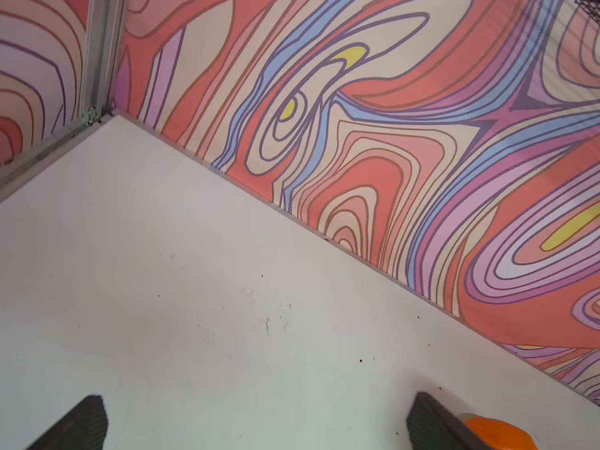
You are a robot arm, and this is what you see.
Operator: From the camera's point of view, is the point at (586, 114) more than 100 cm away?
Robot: No.
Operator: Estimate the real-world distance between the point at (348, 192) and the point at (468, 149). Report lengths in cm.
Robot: About 17.8 cm.
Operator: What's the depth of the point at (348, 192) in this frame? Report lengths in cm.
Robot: About 55.0 cm.
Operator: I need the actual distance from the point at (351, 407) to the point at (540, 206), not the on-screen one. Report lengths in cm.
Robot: About 42.5 cm.
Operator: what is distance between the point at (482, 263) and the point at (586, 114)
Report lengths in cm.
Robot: About 25.0 cm.
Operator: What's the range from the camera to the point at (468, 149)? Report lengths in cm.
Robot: About 50.3 cm.
